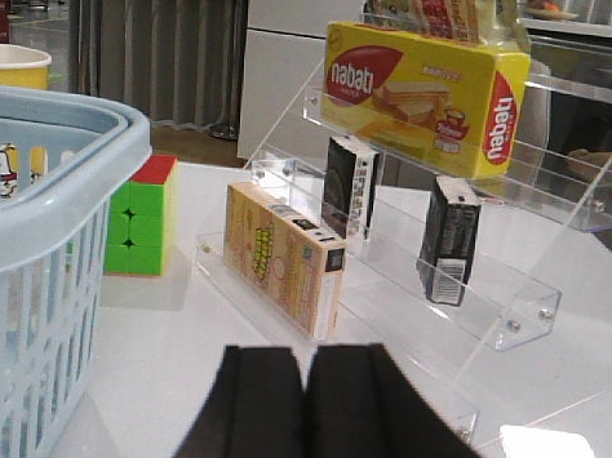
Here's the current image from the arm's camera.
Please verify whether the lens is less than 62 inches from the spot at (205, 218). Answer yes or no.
Yes.

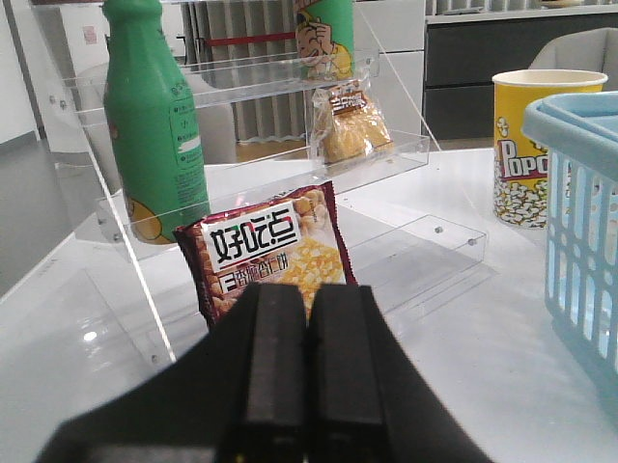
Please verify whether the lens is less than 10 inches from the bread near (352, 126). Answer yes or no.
No.

